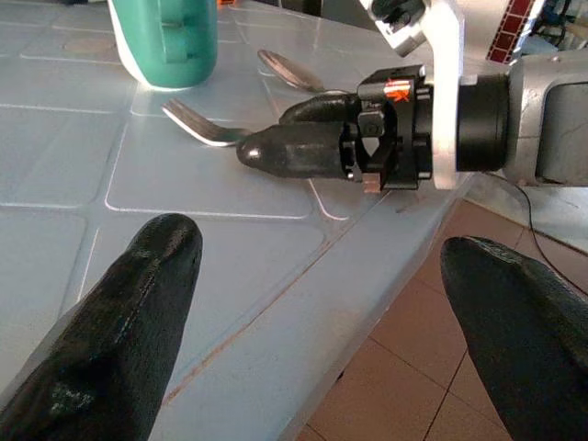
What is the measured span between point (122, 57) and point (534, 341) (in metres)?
0.312

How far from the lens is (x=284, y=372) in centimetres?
12.9

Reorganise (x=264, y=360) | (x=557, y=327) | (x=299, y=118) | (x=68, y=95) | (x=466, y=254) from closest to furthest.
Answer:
(x=557, y=327), (x=466, y=254), (x=264, y=360), (x=299, y=118), (x=68, y=95)

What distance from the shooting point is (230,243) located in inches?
6.88

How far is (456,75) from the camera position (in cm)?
15.8

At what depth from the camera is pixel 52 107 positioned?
26.8 cm

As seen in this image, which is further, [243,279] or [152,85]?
[152,85]

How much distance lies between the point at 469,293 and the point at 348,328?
0.221 ft

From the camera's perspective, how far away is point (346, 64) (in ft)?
1.362

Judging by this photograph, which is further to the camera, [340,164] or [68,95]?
[68,95]

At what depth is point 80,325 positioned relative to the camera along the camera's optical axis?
60 millimetres

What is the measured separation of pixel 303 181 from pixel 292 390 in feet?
0.405

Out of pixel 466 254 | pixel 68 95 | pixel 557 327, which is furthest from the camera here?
pixel 68 95

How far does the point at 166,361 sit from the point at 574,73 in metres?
0.173

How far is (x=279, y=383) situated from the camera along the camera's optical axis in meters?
0.126

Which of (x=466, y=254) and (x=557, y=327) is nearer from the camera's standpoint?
(x=557, y=327)

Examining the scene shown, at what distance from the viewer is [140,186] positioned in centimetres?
20.2

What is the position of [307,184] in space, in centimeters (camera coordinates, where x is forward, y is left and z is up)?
(21.7, -0.5, 2.1)

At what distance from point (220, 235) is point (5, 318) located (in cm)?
8.6

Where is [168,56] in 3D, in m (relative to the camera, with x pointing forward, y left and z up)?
(0.268, 0.093, 0.118)

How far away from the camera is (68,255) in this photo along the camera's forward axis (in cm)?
15.9

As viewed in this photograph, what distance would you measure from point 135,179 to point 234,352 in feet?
0.399

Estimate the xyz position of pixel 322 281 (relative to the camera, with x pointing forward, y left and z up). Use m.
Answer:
(0.163, -0.010, -0.027)
